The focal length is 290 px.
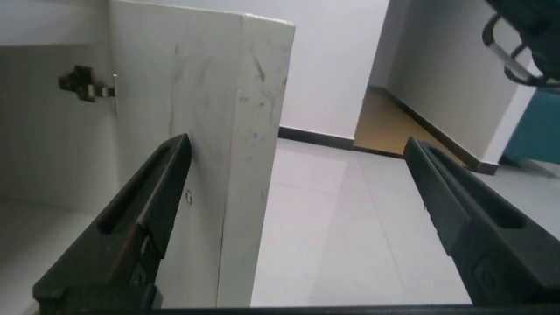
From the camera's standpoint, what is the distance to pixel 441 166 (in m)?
0.099

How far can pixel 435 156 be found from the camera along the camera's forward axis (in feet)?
0.342

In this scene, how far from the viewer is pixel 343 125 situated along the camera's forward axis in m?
1.551

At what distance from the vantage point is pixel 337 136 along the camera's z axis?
156.3 cm
